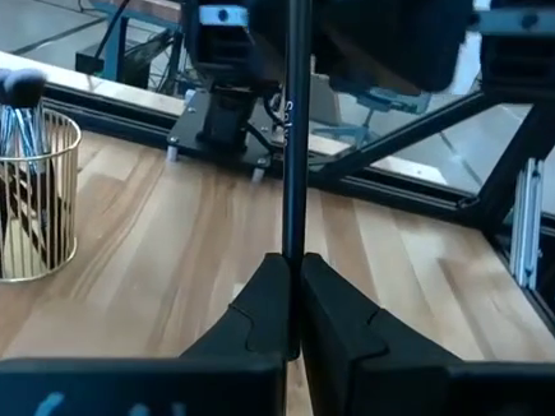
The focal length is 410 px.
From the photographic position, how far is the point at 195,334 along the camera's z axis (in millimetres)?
296

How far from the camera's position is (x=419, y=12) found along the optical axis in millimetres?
160

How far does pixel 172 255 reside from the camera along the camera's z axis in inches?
14.06

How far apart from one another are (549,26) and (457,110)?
32.3cm

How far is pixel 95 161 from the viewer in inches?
17.62

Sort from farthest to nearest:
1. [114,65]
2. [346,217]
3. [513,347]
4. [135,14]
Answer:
1. [114,65]
2. [135,14]
3. [346,217]
4. [513,347]

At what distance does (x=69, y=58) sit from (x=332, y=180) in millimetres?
2967

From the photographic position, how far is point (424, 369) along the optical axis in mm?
44

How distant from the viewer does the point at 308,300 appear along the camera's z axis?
0.09 metres

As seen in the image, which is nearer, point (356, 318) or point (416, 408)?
point (416, 408)

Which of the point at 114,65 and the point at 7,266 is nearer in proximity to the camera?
the point at 7,266

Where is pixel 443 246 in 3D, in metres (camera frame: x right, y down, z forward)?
(0.198, 0.046, 0.503)

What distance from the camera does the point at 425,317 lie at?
0.39 meters

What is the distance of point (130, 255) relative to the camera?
0.34m

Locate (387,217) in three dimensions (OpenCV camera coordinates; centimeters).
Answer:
(13.7, 1.2, 52.6)

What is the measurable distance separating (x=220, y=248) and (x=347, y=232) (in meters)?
0.16

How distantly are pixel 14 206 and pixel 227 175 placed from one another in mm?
264

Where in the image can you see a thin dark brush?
[295, 125]
